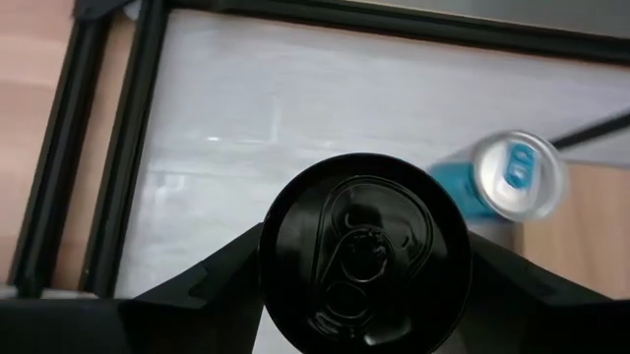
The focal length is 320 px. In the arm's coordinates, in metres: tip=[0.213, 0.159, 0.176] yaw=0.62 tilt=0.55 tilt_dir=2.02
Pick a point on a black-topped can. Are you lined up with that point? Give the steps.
Black-topped can: pixel (363, 250)
Going straight down, the gripper lands at: (347, 235)
Error right in the image ≈ -0.001 m
Error up in the image ≈ -0.004 m
Image right, in the arm's axes = (cos(yaw), sin(yaw)) = (cos(0.62), sin(0.62)) = (0.814, 0.581)
Image up, in the arm's axes = (-sin(yaw), cos(yaw)) = (-0.581, 0.814)
Move = error right × image right + error up × image up = -0.001 × (0.814, 0.581) + (-0.004) × (-0.581, 0.814) = (0.002, -0.004) m
New position = tip + move = (0.213, 0.159) + (0.002, -0.004) = (0.215, 0.155) m
Distance to move = √(0.002² + (-0.004)²) = 0.004 m
Lined up (within 0.02 m)? 0.004 < 0.02, so yes
